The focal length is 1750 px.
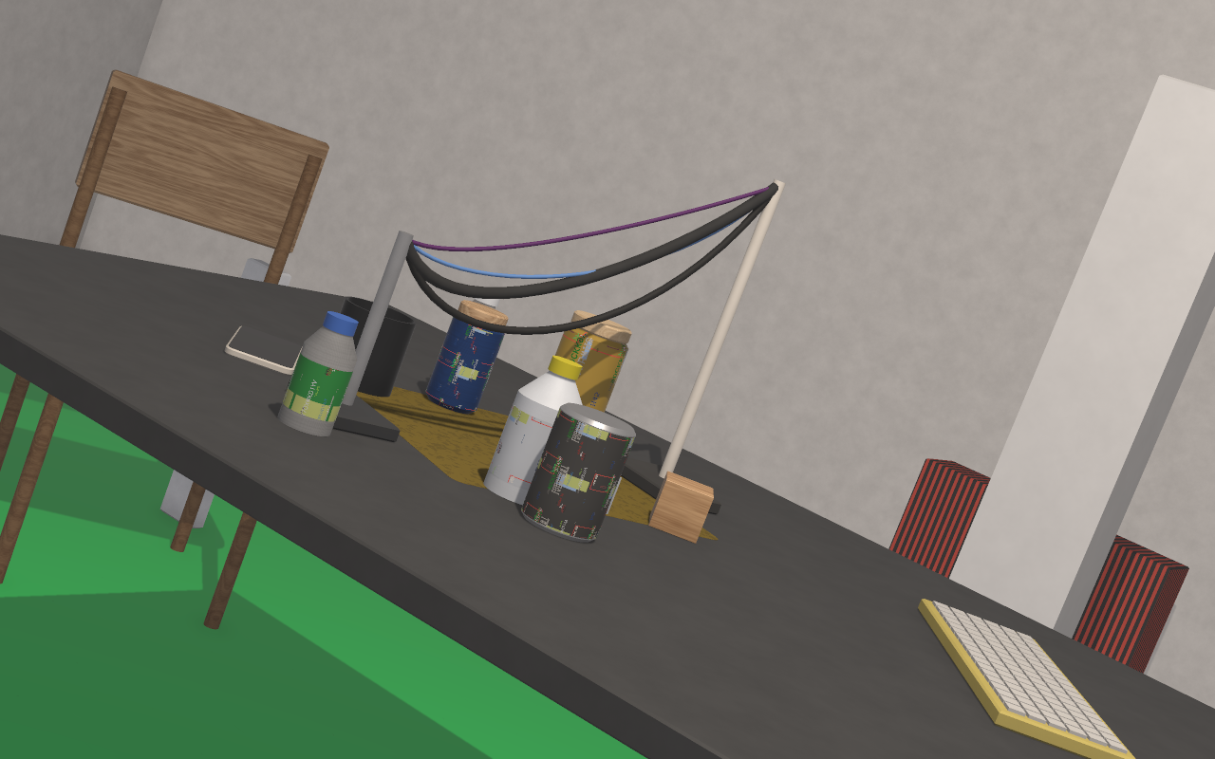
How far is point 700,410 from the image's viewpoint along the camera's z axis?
5.45m

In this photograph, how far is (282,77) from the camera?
5946mm

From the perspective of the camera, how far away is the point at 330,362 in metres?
1.59

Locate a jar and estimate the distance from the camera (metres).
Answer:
(466, 360), 1.944 metres

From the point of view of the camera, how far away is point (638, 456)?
6.940ft

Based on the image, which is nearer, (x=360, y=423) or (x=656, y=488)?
(x=360, y=423)

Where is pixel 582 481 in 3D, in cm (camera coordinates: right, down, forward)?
(-2.2, 9.1, 156.0)

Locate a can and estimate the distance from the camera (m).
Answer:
(578, 472), 1.559 m

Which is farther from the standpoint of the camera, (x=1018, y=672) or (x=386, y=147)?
(x=386, y=147)

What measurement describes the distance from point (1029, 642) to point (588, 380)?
0.55 metres

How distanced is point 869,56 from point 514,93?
1.16m

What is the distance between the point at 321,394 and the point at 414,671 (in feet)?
5.77

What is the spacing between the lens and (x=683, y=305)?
546.7 centimetres

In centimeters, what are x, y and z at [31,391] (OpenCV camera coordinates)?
(-137.1, 2.8, 416.4)

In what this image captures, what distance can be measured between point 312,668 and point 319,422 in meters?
1.58

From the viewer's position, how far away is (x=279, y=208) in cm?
333.0

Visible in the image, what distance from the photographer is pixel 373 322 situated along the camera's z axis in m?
1.69

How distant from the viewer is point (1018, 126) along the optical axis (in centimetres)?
511.7

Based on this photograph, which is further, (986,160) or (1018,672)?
(986,160)
